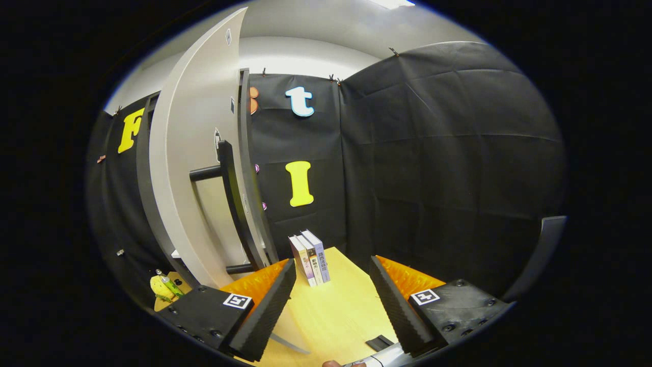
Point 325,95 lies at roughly 111.0 centimeters from the camera.
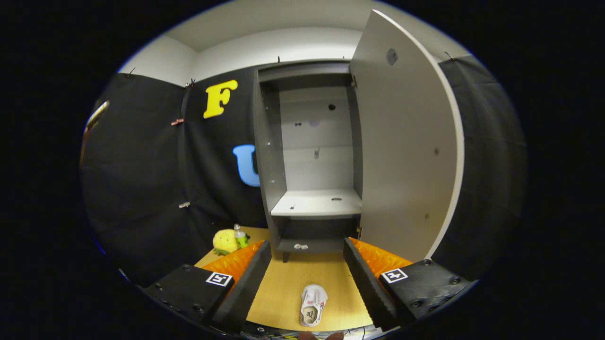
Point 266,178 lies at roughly 53.8 centimeters from the camera.
